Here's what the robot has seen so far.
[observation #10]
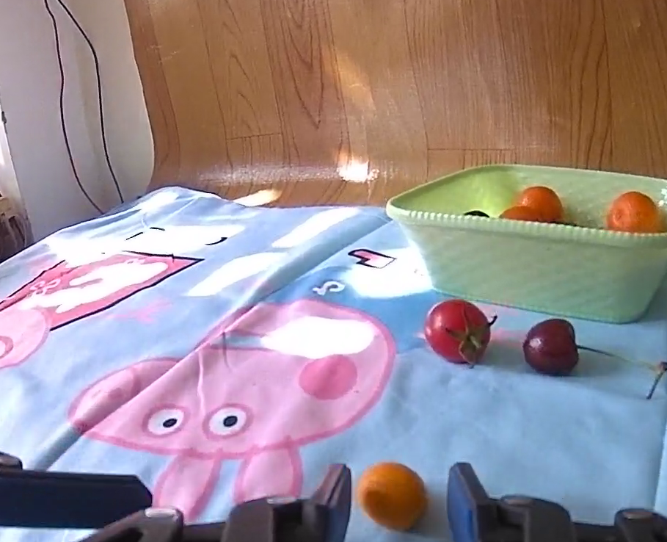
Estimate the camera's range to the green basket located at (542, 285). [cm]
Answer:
27.1cm
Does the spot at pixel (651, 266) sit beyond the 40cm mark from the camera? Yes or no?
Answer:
no
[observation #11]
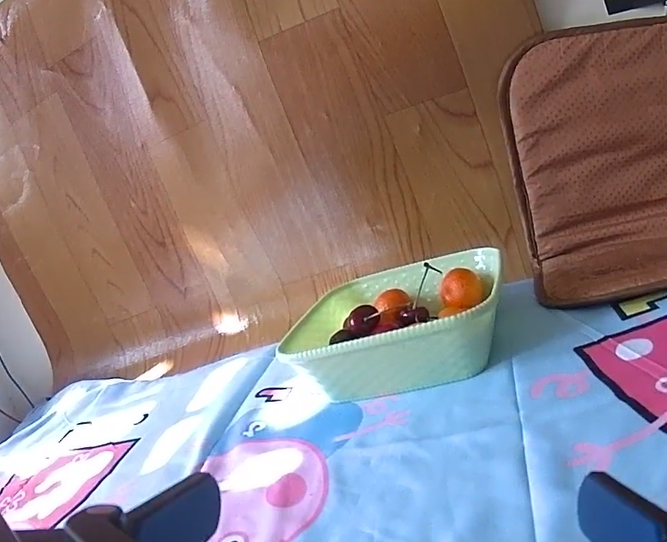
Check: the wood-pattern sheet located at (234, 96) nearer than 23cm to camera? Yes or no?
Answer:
no
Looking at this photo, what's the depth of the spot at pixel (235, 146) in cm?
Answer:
58.0cm
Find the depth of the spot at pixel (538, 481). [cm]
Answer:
24.8cm
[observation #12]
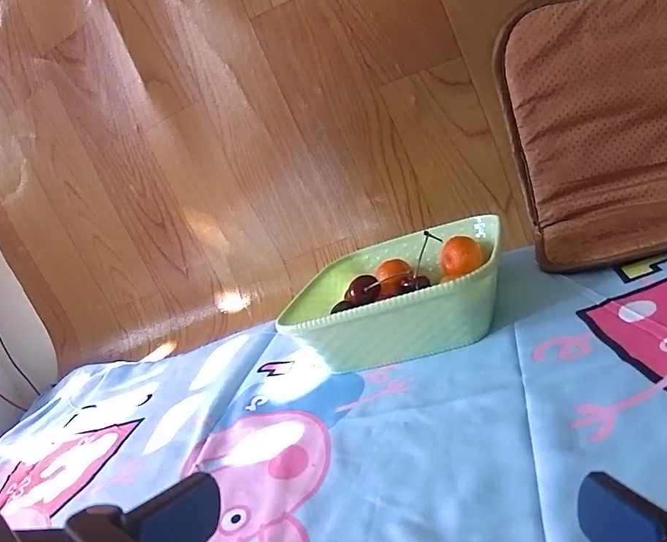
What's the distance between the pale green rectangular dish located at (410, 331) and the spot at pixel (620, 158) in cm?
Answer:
30.4cm
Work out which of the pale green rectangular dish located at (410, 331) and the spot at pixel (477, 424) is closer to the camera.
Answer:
the spot at pixel (477, 424)
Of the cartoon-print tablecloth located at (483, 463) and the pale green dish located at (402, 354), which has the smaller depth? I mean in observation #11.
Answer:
the cartoon-print tablecloth
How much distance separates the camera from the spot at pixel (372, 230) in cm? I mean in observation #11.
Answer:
59.6cm
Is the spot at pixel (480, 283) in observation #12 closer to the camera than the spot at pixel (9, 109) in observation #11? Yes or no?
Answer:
yes
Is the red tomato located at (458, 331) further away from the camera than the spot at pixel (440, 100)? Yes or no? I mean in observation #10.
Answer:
no
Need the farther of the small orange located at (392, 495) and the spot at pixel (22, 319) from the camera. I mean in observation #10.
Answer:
the spot at pixel (22, 319)
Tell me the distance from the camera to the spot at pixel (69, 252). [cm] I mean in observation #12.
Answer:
69.9cm
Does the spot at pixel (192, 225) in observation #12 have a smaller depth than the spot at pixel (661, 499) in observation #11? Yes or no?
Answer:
no
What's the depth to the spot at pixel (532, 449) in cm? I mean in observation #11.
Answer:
27.1cm
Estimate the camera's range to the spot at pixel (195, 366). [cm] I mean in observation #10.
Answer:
28.1cm
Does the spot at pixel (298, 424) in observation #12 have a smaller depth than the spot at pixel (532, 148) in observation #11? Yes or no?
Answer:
yes
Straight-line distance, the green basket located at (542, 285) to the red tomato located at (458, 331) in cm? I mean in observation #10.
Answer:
6.8cm
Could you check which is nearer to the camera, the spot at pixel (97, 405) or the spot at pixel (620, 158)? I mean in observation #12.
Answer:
the spot at pixel (620, 158)
